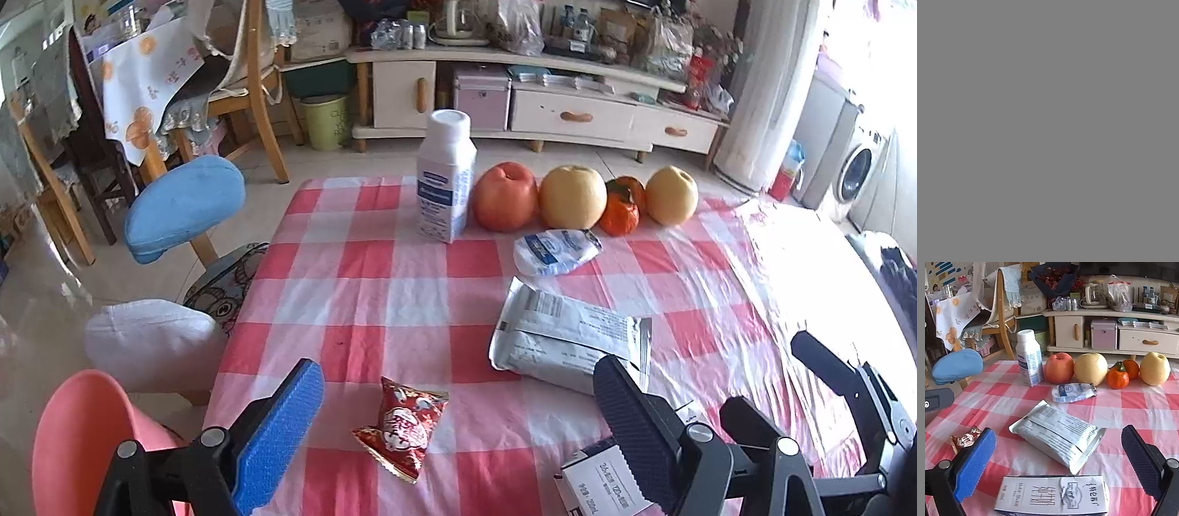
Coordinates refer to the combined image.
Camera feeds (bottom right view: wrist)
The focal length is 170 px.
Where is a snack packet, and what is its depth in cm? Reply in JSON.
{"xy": [965, 439], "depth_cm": 25.0}
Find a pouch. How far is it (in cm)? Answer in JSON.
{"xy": [1061, 436], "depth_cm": 25.6}
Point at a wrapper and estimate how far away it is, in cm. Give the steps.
Position in the image: (1073, 392)
Opposite edges: (1052, 395), (1096, 389)
Size in pixels = √((1096 − 1052)² + (395 − 389)²) = 44 px
Physical size ≈ 9.4 cm
Depth = focal length × physical size ÷ size in pixels = 170 × 9.4 ÷ 44 = 36.3 cm
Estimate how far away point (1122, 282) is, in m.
1.120
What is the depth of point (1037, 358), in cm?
39.9
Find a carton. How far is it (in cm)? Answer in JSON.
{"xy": [1052, 499], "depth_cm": 16.0}
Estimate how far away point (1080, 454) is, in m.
0.236
